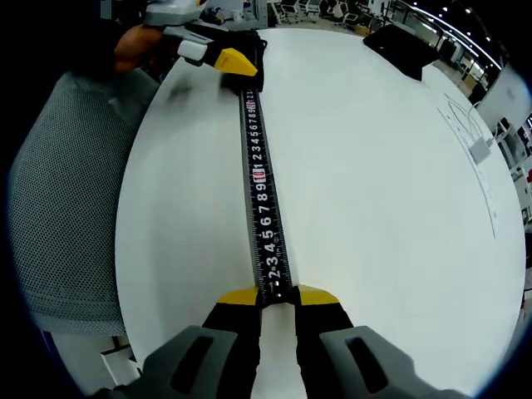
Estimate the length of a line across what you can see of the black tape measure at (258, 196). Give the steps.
True span ≈ 2.4 cm
Edges: (246, 199), (276, 194)
Span in the image = √((276 − 246)² + (199 − 194)²) = 30 px
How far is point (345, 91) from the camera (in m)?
0.207
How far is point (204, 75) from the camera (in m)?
0.239
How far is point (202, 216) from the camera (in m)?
0.146
